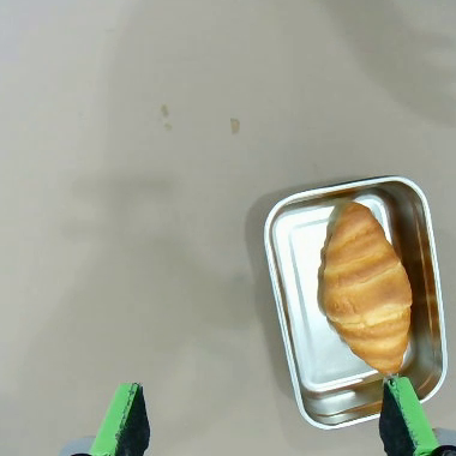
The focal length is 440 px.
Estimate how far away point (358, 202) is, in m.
0.353
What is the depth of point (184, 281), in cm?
35.5
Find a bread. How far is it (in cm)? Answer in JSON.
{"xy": [365, 283], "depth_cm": 32.1}
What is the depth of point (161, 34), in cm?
32.6
